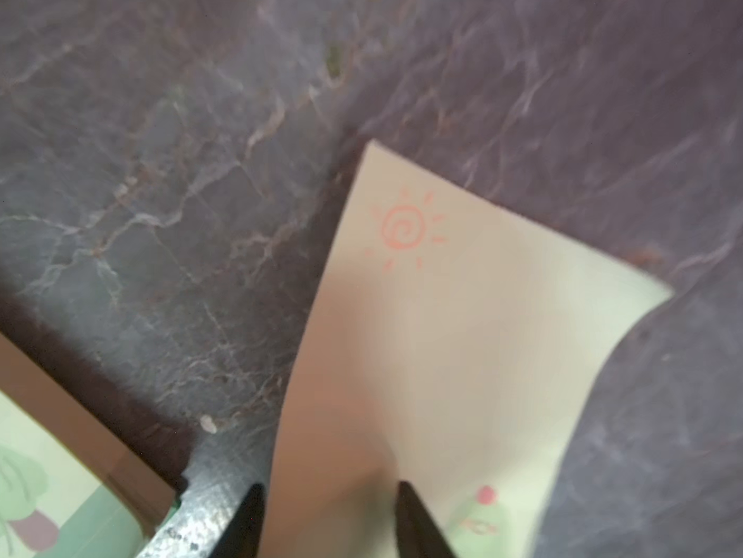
Prompt: Discarding the one that sits lower in the picture, which of the pale green page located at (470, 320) or the orange sun doodle is kept? Return JSON.
Response: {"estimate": "the orange sun doodle"}

Prompt: In the camera view, is neither 'the gripper is right of the pale green page' nor 'the pale green page is left of the gripper' false? Return JSON.
Response: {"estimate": "no"}

Prompt: Splitting the photo into two halves along a vertical line through the gripper, is the pale green page found in the left or right part? Return JSON.
Response: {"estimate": "right"}

